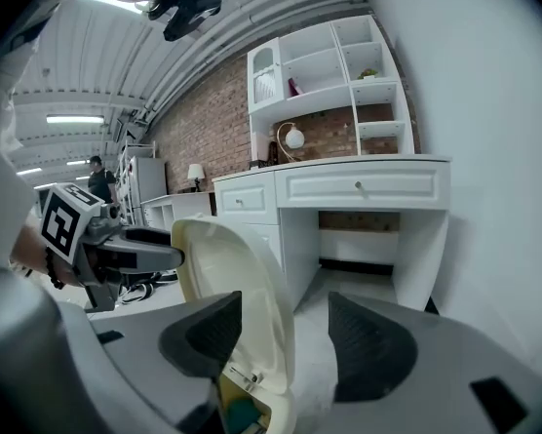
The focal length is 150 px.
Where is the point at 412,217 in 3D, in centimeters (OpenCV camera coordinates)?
(73.6, -0.2, 57.8)

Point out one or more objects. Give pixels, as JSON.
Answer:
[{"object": "lid", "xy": [247, 282]}]

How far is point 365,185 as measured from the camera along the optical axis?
409 mm

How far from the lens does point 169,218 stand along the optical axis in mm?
1559

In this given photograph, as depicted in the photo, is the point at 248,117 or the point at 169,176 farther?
the point at 169,176

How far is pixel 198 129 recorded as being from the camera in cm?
181.8

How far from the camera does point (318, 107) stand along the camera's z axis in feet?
3.009

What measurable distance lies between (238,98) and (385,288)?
7.325 ft

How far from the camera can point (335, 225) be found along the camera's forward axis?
43.45 inches

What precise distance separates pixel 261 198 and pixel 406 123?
85.0cm

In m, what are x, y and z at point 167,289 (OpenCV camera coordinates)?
(-0.851, 0.573, 0.999)

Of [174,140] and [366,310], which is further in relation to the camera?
[174,140]

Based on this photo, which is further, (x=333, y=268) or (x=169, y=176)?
(x=169, y=176)

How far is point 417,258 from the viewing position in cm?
47.7

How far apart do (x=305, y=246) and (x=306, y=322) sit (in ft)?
1.424

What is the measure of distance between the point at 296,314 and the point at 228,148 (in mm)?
1693

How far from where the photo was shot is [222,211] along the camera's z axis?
78.7cm

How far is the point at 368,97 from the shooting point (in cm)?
66.9
